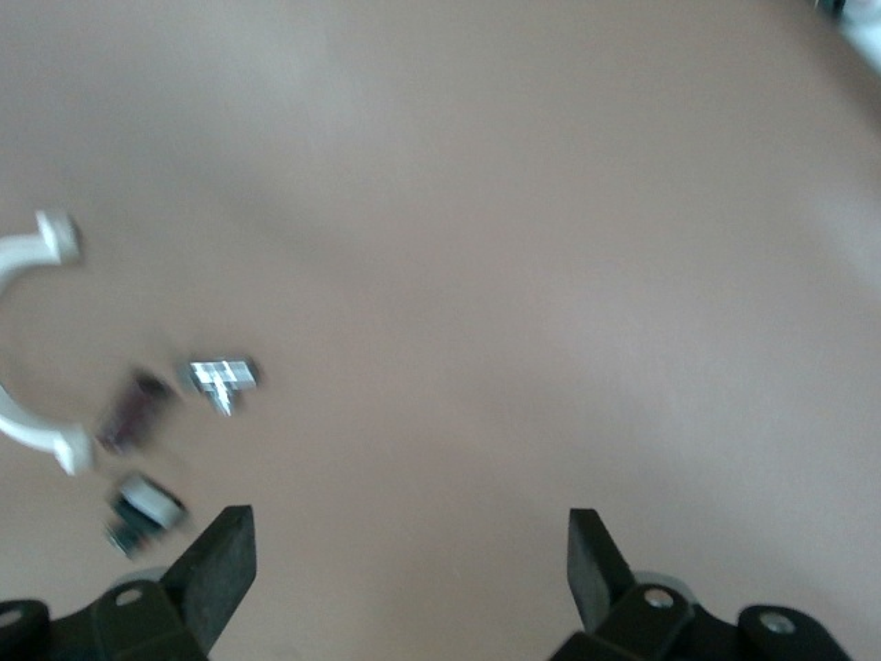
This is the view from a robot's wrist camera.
Calculate the tool-frame translation, excluding approach, that aligns the gripper with the white curved bracket @ (51, 244). Reply in plain English.
The offset is 28.7 cm left and 11.1 cm up.

Is the small metal fitting @ (222, 379) leftwards compared to the claw?
Yes.

How far ahead along the tool axis is the white curved bracket @ (51, 244) from the TCP? Reply in plain English.
Looks like 24.5 cm.

